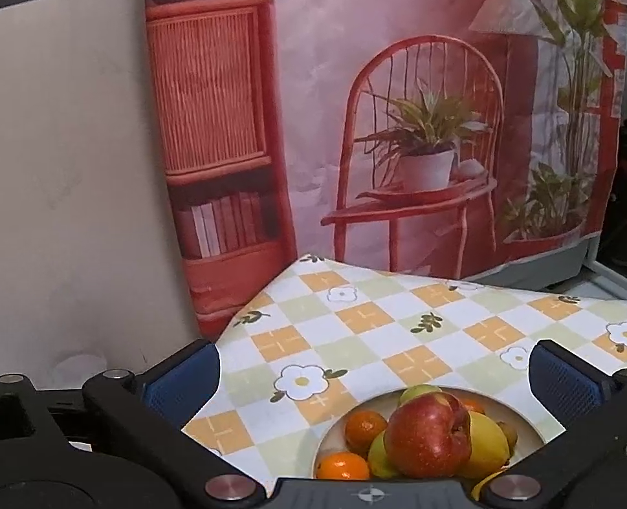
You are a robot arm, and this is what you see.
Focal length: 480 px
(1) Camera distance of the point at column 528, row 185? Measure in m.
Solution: about 1.127m
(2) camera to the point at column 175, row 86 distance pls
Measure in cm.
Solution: about 72.3cm
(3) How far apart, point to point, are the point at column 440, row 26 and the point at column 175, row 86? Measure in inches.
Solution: about 20.6in
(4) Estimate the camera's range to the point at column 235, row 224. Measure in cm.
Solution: about 86.2cm
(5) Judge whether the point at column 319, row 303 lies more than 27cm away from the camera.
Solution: yes
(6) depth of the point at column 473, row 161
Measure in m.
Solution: about 1.026m
